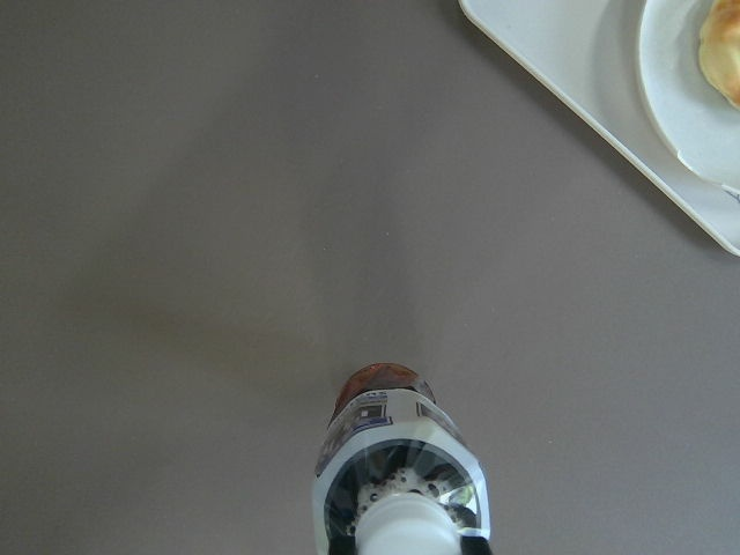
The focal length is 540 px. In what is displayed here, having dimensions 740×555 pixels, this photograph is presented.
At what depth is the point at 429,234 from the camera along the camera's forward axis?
37.4 cm

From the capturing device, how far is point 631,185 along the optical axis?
38.1cm

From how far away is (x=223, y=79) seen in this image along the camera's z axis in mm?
367

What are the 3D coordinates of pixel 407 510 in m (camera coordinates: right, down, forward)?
(0.013, 0.078, 0.182)

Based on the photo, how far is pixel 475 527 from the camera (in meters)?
0.198

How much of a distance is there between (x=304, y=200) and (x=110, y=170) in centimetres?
13.2

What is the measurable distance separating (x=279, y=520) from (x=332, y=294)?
15.9 cm

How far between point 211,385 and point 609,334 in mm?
280

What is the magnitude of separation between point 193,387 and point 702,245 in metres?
0.371

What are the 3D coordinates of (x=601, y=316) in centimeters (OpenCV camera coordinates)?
(16.3, 2.5, 38.0)

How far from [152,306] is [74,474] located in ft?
0.408

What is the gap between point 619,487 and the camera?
0.381 meters

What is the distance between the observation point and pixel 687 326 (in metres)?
0.383

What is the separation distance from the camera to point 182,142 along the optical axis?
366mm

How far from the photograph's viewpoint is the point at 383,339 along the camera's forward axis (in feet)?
1.221

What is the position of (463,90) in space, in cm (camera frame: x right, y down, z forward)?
(6.5, -13.3, 37.5)

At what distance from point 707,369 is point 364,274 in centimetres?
25.4

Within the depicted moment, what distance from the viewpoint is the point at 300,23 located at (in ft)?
1.213
